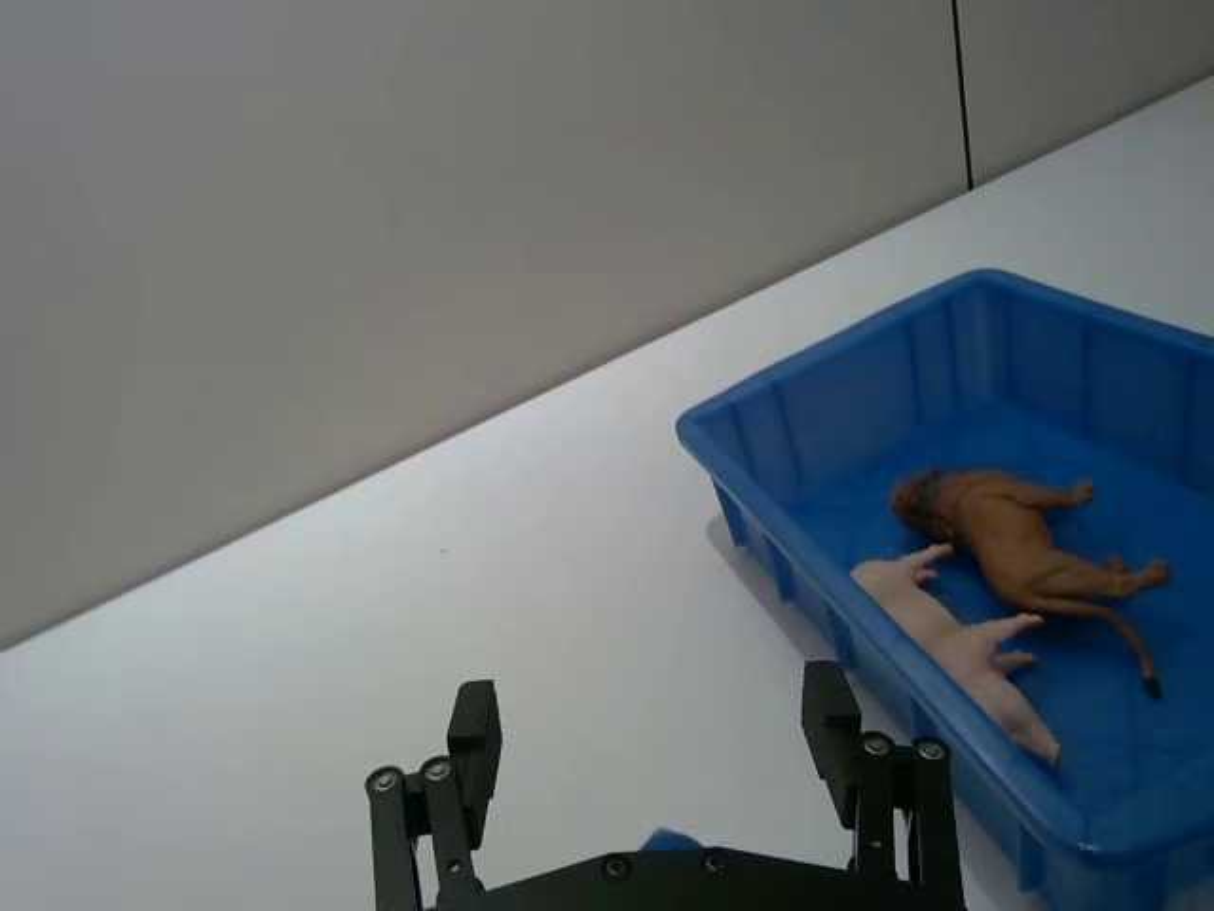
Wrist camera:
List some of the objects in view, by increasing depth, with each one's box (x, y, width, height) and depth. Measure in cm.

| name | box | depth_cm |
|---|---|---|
| pink pig figurine | [852, 545, 208, 220] | 24.1 |
| brown lion figurine | [892, 469, 278, 229] | 28.4 |
| blue plastic bin | [677, 271, 537, 640] | 36.2 |

